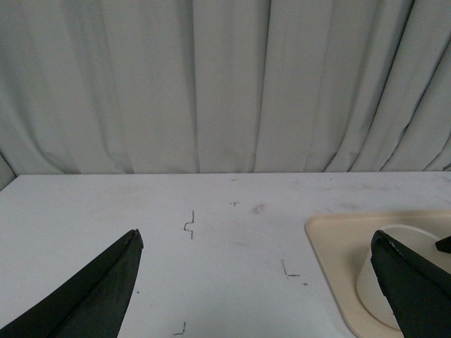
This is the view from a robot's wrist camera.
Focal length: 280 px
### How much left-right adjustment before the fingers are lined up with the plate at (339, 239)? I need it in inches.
right by 6.8 inches

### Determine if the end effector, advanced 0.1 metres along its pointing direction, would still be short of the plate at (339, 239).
yep

